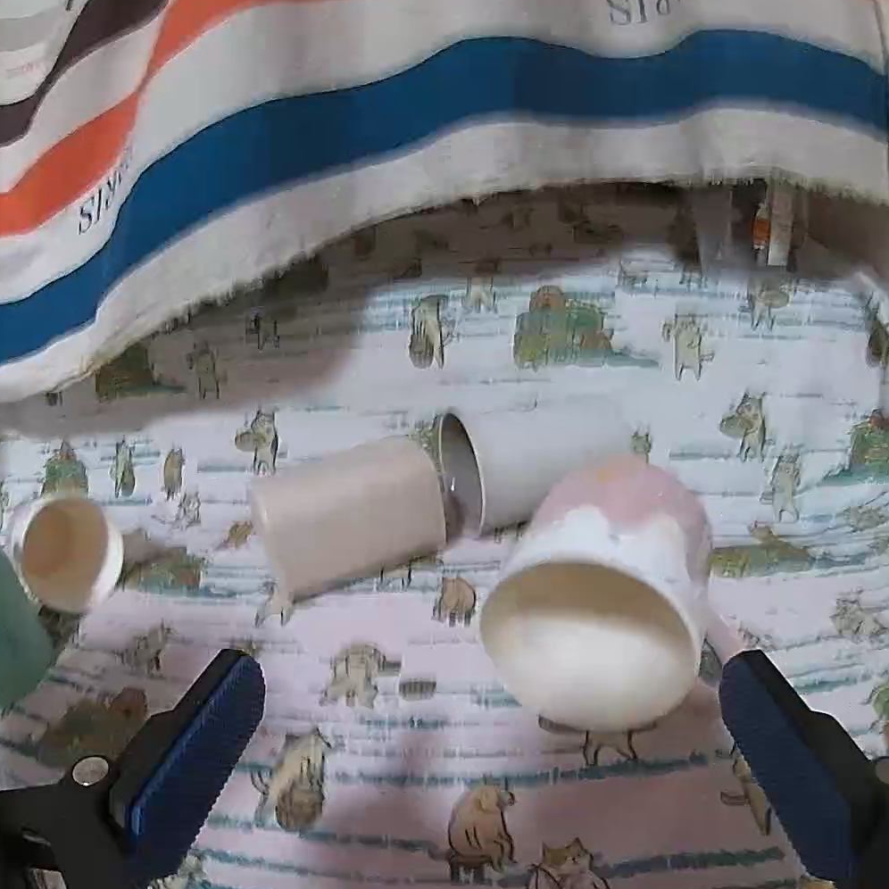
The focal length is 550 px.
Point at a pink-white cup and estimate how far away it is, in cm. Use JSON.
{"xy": [575, 586], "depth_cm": 18.8}
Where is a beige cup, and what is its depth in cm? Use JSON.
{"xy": [361, 510], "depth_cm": 29.2}
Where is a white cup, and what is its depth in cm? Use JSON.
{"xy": [64, 542], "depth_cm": 28.5}
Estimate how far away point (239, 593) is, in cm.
30.7
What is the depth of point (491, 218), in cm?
50.3
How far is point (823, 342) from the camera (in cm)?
37.9
